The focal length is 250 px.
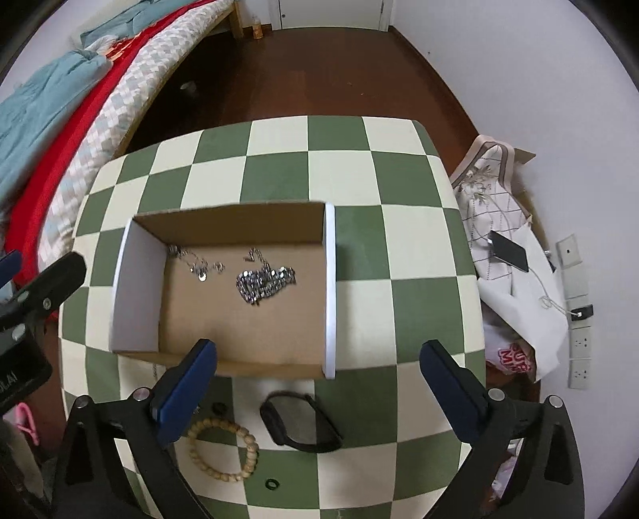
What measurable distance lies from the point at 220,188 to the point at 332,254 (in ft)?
0.59

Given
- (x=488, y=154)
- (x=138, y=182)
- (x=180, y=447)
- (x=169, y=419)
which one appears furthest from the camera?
(x=488, y=154)

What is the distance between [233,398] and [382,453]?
152 millimetres

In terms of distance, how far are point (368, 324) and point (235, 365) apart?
0.12 meters

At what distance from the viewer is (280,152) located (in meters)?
0.27

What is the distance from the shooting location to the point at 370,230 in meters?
0.24

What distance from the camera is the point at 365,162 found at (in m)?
0.27

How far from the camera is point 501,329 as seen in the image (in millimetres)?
509

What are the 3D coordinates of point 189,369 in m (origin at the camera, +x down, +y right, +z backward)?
(0.037, -0.048, -0.078)

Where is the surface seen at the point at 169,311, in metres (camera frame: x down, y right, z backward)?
(0.041, -0.153, -0.219)

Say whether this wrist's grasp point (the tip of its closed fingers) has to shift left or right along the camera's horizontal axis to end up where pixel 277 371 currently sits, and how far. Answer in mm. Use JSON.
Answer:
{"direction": "left", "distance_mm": 29}

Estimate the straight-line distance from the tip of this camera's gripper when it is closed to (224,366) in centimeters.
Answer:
9.0

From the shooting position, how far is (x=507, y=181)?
549 mm

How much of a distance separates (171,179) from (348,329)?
0.932ft

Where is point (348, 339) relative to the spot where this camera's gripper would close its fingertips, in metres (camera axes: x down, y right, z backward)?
(0.025, 0.026, -0.086)

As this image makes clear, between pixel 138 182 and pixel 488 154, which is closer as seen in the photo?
pixel 138 182

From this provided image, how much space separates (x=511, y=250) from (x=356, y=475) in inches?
24.49

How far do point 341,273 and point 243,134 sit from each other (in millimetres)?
227

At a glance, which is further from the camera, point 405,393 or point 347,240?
point 347,240

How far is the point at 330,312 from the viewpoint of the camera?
0.492 feet

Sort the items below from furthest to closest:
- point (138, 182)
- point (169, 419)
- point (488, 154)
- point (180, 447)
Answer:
point (488, 154) → point (138, 182) → point (180, 447) → point (169, 419)

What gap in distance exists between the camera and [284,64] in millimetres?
1026

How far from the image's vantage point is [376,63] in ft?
3.41

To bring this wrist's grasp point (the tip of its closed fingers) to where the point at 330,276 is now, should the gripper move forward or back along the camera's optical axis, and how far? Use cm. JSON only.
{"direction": "forward", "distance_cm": 2.7}

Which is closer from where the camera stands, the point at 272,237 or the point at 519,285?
the point at 272,237

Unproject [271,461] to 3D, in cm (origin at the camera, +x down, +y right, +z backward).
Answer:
(18.2, -4.4, -18.1)

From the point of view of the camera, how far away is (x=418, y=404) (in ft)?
0.65
